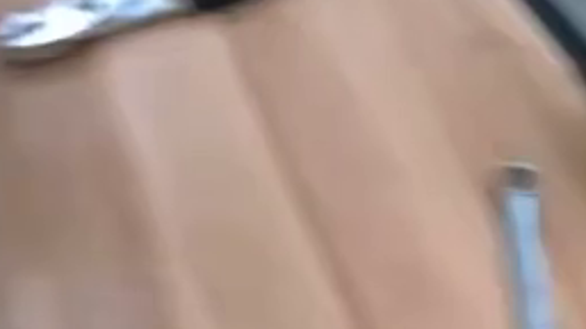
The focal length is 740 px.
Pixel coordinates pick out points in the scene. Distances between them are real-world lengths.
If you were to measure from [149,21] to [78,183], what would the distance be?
90mm

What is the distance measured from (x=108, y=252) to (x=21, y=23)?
0.382ft

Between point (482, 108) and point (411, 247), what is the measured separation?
7.8cm

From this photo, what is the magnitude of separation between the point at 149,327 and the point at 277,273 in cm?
4.3

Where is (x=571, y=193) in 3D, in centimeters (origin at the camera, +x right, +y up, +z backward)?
(10.3, -1.0, -26.4)

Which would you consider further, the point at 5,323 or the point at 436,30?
the point at 436,30

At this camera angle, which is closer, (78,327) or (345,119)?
(78,327)

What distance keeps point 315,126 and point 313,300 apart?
0.08m

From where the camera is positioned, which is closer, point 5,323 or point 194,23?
point 5,323

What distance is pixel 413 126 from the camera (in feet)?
0.95

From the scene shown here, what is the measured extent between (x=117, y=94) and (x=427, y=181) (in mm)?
123

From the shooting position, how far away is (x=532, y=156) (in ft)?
0.91

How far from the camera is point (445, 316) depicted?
22.9cm

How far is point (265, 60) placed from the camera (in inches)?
12.42

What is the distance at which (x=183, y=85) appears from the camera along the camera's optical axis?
1.002ft

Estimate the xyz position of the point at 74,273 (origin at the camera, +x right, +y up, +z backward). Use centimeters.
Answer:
(-6.8, -3.5, -24.4)

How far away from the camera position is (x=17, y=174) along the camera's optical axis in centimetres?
27.4

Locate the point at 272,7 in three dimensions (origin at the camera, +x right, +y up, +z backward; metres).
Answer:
(-0.007, 0.067, -0.339)

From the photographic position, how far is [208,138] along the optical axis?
0.29 m

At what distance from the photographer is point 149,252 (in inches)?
9.83

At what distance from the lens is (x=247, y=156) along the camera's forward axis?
279 millimetres
